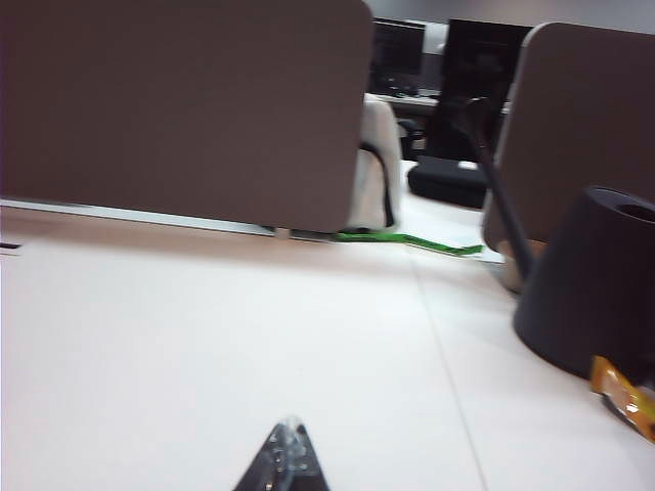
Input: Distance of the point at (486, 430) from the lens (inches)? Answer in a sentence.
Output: The point at (486, 430) lies at roughly 15.4 inches from the camera.
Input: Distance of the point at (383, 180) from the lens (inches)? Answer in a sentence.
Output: The point at (383, 180) lies at roughly 29.7 inches from the camera.
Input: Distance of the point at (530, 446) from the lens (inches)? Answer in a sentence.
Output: The point at (530, 446) lies at roughly 15.0 inches from the camera.
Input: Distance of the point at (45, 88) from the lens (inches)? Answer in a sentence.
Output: The point at (45, 88) lies at roughly 24.9 inches from the camera.
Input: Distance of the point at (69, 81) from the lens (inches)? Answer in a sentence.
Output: The point at (69, 81) lies at roughly 24.7 inches from the camera.
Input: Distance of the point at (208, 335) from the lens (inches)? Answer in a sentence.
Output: The point at (208, 335) lies at roughly 18.4 inches from the camera.
